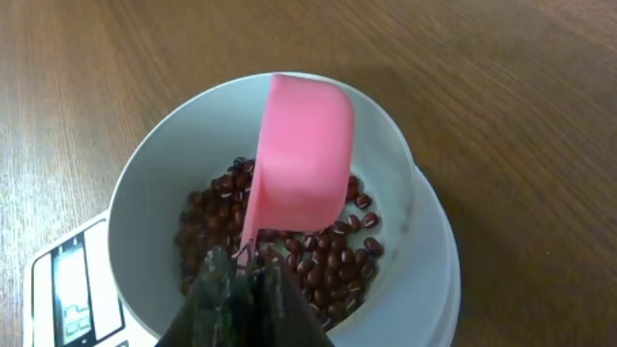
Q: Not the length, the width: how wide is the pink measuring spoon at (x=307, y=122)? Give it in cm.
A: 2.5 cm
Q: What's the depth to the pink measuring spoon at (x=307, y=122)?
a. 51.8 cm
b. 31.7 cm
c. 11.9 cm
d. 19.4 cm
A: c
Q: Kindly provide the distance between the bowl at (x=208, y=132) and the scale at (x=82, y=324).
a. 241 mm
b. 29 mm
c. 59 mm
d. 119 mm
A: d
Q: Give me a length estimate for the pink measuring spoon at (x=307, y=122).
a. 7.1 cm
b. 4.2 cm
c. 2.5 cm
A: b
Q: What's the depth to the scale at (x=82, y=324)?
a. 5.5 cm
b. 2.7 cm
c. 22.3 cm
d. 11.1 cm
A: c
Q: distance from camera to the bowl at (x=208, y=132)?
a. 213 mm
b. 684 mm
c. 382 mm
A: a
